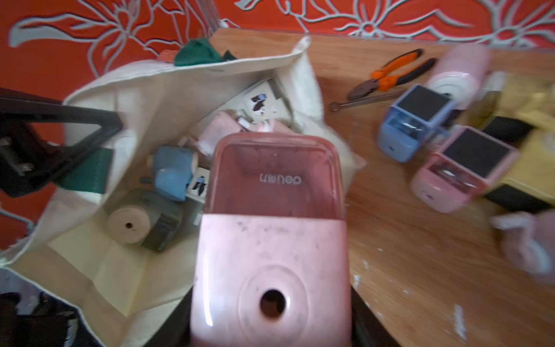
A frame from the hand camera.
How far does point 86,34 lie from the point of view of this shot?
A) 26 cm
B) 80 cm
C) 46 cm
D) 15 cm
C
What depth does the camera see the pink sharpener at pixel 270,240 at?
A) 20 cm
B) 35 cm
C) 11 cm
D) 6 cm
D
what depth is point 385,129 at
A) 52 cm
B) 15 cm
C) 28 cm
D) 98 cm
C
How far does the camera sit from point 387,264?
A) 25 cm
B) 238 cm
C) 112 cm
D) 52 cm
A
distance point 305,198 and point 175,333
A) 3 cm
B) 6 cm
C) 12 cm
B
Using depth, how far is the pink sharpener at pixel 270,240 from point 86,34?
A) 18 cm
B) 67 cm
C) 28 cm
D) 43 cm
B
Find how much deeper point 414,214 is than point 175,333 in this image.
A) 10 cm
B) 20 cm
B
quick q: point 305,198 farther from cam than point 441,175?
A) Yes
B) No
B
